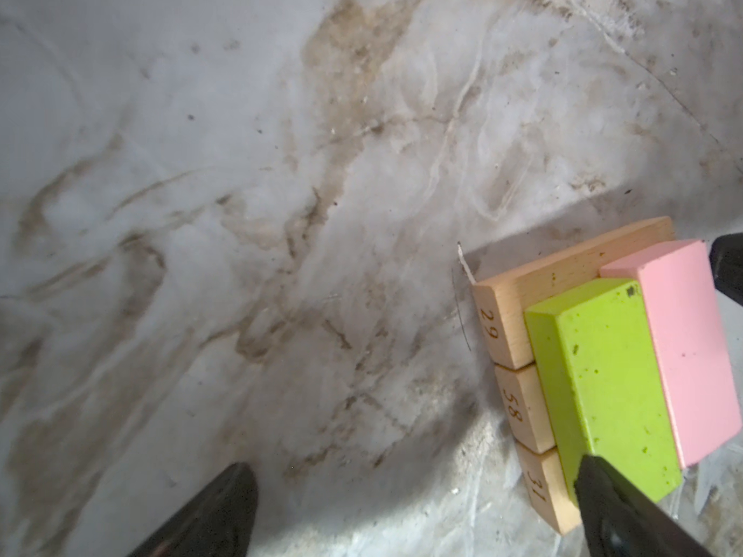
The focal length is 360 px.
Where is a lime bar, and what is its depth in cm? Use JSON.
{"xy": [605, 384], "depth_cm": 9.9}
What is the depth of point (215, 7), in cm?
9.6
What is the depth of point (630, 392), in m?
0.102
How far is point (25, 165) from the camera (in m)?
0.084
